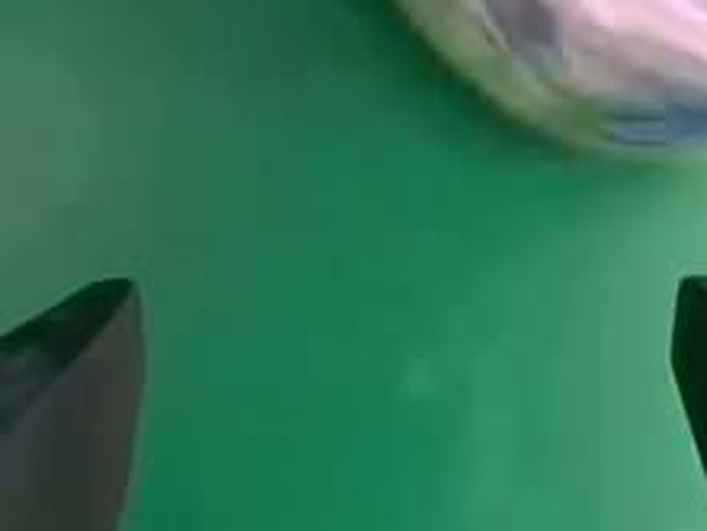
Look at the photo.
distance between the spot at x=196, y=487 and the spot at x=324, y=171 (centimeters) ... 4
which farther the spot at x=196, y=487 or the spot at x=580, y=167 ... spot at x=580, y=167
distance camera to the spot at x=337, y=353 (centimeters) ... 13
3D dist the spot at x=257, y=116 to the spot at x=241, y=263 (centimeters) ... 2
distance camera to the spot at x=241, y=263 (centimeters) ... 13
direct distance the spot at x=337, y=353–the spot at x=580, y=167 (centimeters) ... 4
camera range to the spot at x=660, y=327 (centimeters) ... 15
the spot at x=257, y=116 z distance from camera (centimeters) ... 13
